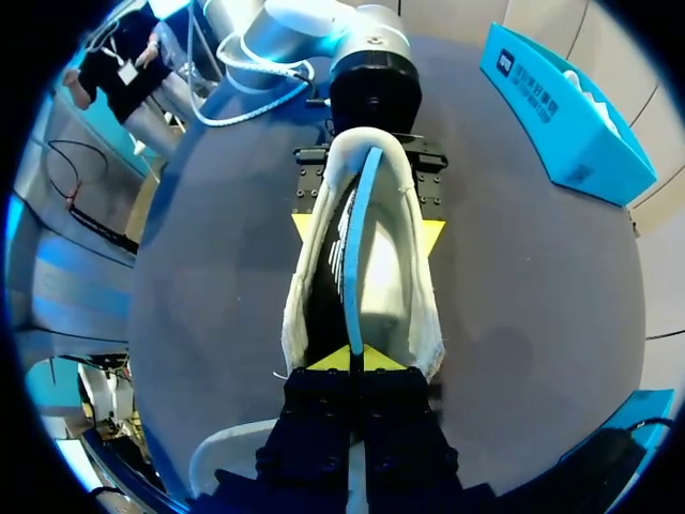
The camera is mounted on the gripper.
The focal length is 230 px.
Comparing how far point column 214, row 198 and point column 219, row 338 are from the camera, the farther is point column 214, row 198.
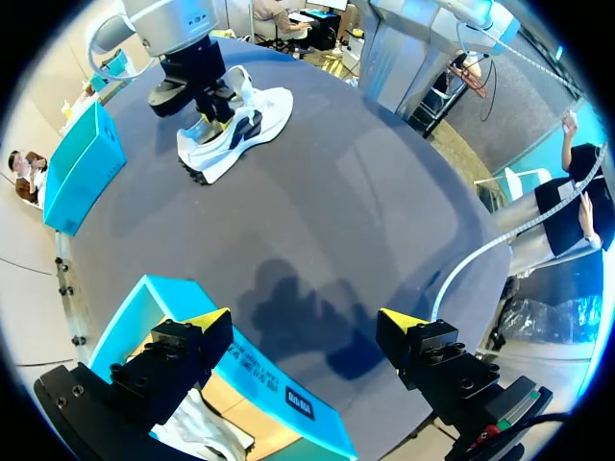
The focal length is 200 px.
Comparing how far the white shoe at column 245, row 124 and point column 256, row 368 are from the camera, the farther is the white shoe at column 245, row 124.
